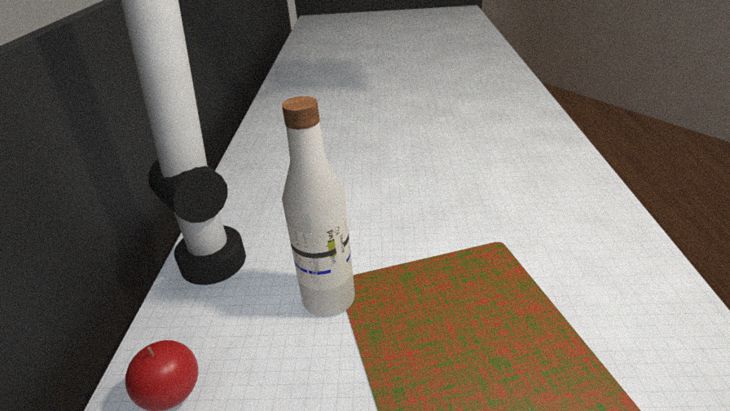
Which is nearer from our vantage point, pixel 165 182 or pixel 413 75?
pixel 165 182

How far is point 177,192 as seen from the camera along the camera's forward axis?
464 millimetres

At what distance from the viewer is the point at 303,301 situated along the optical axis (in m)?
0.50

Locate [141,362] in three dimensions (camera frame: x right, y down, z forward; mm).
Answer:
(-193, 135, 394)

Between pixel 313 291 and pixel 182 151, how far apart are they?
19.5 centimetres

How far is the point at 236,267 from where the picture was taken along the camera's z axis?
0.55m

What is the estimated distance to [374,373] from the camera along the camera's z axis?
43.2cm

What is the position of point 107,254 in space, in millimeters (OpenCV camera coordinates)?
(-300, 56, 531)

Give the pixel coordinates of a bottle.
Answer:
(315,214)

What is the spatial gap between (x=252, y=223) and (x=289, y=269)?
0.380 ft

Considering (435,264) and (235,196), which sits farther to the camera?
(235,196)

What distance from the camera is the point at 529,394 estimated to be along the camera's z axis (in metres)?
0.41

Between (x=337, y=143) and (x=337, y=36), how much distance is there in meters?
0.70

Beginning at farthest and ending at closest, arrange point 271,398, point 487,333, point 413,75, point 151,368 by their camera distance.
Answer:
point 413,75 > point 487,333 > point 271,398 > point 151,368

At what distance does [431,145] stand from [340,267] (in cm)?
39.9

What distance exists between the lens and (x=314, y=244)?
0.43 m

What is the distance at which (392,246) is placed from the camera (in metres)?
0.58

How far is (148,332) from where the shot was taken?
49.1 centimetres
